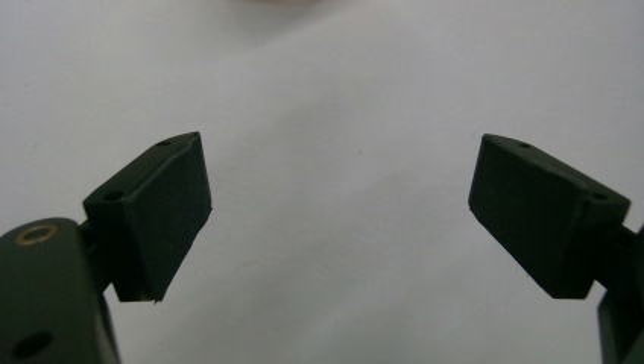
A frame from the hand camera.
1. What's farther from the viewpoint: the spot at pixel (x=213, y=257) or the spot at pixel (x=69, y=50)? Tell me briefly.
That would be the spot at pixel (x=69, y=50).
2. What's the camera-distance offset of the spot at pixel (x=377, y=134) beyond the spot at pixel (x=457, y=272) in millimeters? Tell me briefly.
Something like 32 millimeters.
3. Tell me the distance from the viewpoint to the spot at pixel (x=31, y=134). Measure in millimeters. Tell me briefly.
The camera is 184 millimeters from the spot at pixel (x=31, y=134).
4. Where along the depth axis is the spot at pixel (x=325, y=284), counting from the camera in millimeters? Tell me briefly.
It's 147 millimeters away.
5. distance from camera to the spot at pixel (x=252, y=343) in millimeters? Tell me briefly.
Its depth is about 137 millimeters.
